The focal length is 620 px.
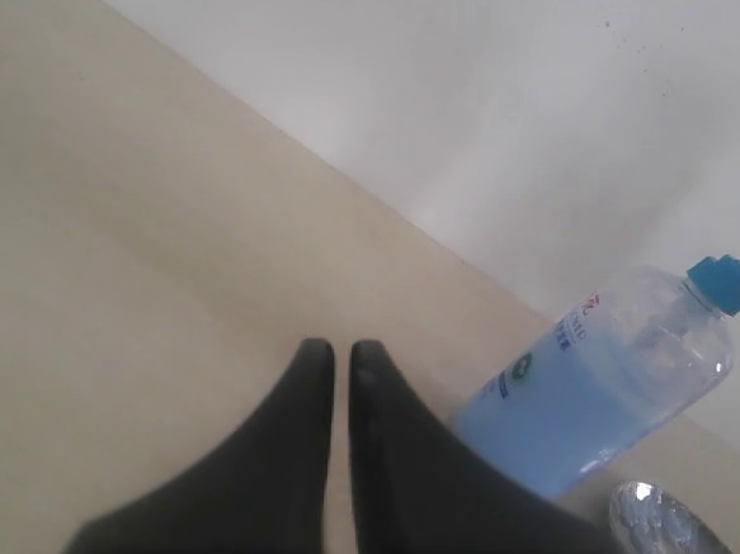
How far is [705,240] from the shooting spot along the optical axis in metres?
0.668

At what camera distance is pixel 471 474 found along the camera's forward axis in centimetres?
7.4

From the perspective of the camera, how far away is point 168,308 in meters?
0.385

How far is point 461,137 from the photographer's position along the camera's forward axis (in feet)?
2.103

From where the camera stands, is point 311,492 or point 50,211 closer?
point 311,492

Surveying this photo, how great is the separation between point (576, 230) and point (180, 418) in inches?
19.32

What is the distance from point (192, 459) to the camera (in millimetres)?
323

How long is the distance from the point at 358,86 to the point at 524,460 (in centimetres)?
38.9

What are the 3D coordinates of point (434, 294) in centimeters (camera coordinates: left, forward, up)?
(-6.4, 61.8, -1.7)

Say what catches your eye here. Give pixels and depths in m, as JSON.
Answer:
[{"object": "bottle", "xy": [597, 401], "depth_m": 0.396}]

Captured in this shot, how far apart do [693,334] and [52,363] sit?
0.353 metres

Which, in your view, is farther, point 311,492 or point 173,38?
point 173,38

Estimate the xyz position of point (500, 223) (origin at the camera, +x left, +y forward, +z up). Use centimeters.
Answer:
(-14.4, 69.1, 5.9)

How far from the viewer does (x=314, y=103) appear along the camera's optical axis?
644mm

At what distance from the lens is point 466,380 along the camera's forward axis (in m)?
0.539

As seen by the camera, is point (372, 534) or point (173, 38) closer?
point (372, 534)

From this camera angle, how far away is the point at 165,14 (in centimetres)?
61.5

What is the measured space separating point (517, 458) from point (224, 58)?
1.547 feet
